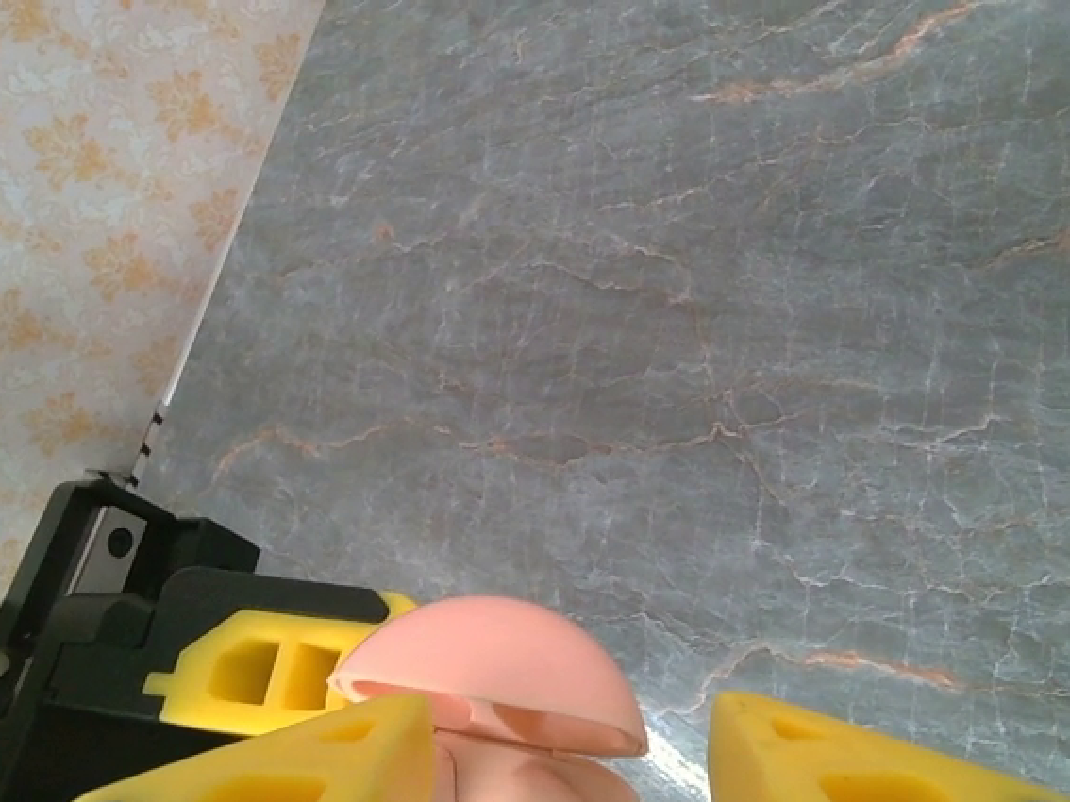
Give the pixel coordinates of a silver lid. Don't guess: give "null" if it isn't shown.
null
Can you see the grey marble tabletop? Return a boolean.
true
